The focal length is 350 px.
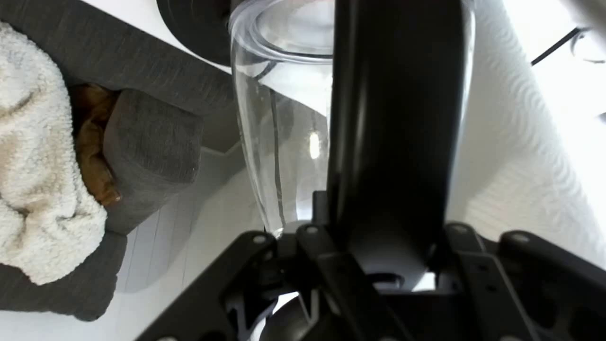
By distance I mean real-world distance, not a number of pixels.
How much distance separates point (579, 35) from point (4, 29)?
3.296ft

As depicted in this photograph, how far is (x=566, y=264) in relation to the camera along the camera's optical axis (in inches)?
4.10

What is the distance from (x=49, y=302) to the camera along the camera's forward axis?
1.10 m

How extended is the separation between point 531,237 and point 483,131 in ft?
0.57

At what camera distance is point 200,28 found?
1.161ft

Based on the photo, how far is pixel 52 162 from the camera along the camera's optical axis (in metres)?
0.88

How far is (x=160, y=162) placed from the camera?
36.33 inches

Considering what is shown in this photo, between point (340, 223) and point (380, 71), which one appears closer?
point (380, 71)

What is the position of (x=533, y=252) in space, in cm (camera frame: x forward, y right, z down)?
(11.0, 7.2, 2.5)

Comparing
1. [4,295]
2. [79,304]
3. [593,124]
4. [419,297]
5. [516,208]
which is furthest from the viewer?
[79,304]

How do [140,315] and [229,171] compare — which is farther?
[229,171]

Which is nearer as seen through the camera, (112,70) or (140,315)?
(112,70)

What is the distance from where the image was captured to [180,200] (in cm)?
182.2

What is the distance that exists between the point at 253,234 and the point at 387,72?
0.07 m

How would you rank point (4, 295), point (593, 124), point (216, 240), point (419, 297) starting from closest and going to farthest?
point (419, 297) → point (593, 124) → point (4, 295) → point (216, 240)

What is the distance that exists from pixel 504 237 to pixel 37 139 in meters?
1.05

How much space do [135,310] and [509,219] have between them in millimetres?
1574

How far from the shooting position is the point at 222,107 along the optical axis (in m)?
0.98

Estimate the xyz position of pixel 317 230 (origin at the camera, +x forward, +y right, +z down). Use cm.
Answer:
(12.5, 0.4, 2.0)

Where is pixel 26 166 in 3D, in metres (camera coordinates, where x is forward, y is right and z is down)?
(0.861, -0.694, -0.016)

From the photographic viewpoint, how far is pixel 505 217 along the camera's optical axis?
0.761 ft

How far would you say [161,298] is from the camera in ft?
5.03
